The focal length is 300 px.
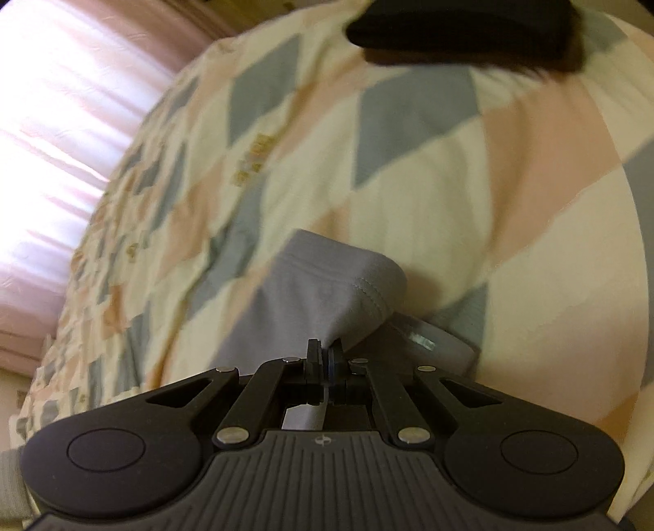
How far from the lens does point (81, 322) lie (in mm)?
703

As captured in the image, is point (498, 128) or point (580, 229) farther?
point (498, 128)

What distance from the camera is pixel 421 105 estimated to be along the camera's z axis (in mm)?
242

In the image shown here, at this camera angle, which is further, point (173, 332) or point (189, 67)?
point (189, 67)

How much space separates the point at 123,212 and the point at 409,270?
0.774 metres

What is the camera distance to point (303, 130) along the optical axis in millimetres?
329

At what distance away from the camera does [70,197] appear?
1.230 m

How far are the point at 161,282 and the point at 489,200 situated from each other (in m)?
0.432

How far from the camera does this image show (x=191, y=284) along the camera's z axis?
0.370 meters

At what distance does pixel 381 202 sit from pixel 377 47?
19.2 cm

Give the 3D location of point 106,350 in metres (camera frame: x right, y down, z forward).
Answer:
(-0.423, 0.150, 0.471)

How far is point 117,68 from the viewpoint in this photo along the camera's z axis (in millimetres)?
1074

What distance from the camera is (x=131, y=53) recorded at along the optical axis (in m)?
1.085

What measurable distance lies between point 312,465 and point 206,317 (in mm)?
292

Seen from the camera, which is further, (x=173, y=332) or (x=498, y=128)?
(x=173, y=332)

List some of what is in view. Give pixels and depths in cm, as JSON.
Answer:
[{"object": "diamond-patterned quilt", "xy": [429, 204], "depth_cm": 21.2}]

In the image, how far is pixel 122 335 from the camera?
1.514 feet

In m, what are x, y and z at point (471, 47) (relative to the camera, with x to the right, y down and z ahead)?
(0.138, -0.212, 0.200)
